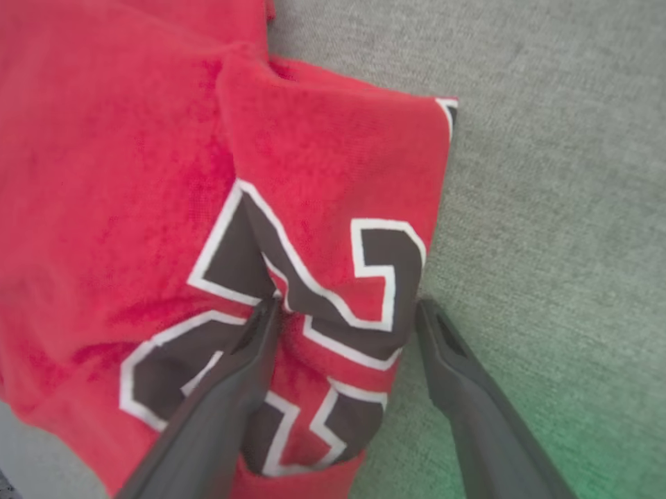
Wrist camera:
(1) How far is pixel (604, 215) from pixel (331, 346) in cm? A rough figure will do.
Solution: About 8 cm, straight-line.
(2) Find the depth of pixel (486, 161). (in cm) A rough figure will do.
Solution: Roughly 9 cm from the viewpoint.
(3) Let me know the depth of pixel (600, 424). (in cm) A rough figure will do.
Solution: Estimated at 8 cm.
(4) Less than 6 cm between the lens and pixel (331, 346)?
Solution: No
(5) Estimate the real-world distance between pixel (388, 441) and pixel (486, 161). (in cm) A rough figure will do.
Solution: approx 8 cm
